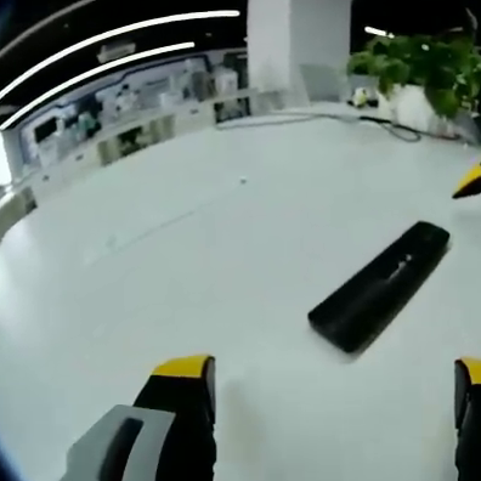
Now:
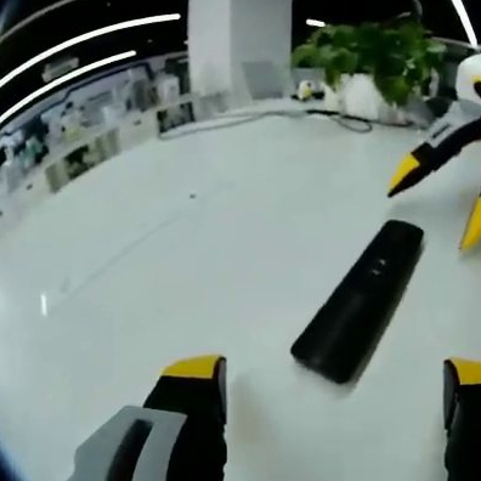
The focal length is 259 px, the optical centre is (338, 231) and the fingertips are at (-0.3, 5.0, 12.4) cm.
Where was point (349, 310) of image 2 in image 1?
[368, 290]
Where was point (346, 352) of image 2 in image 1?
[359, 325]
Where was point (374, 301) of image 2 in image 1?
[393, 288]
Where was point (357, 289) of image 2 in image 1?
[379, 275]
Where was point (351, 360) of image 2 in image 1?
[361, 333]
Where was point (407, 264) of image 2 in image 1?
[430, 261]
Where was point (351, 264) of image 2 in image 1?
[377, 254]
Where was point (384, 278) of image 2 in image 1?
[406, 270]
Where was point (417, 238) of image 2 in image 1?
[443, 240]
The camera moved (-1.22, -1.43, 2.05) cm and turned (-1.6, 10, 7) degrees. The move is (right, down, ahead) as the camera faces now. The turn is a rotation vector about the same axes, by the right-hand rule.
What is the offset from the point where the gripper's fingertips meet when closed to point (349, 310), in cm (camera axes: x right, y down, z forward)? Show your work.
Same point in image 1: (368, 290)
Lens distortion: small
With the camera's turn undone = (368, 290) rotated by (1.6, -10, -7) degrees = (329, 281)
Parallax in y = 281 - 310 = -29 px
Pixels from centre = 281 - 231 = 50 px
Depth = (focal length × move down - pixels from centre × move ahead) / parallax = (259 × (-1.43) - 50 × 2.05) / (-29) = (-370.37 - 102.5) / (-29) = -472.87 / (-29) = 16.3 cm
Right of the camera = (x - centre x) × depth / focal length = (349 - 338) × 16.3 / 259 = 0.7 cm
Down from the camera = (y - centre y) × depth / focal length = (310 - 231) × 16.3 / 259 = 5.0 cm
Offset = (right, down, depth) - fingertips = (0.7, 5.0, 16.3) - (-0.3, 5.0, 12.4) = (1.0, 0.0, 3.9) cm
Would closing now pinch that exact spot? no
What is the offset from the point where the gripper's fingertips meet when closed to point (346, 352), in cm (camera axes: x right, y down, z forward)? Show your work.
Same point in image 1: (359, 325)
Lens distortion: too large to triangulate
Depth by eye ≈ 13.4 cm
Right of the camera ≈ 0.5 cm
Down from the camera ≈ 6.8 cm
Offset = (right, down, depth) - fingertips = (0.5, 6.8, 13.4) - (-0.3, 5.0, 12.4) = (0.8, 1.8, 1.0) cm
Would closing now pinch that exact spot? maybe
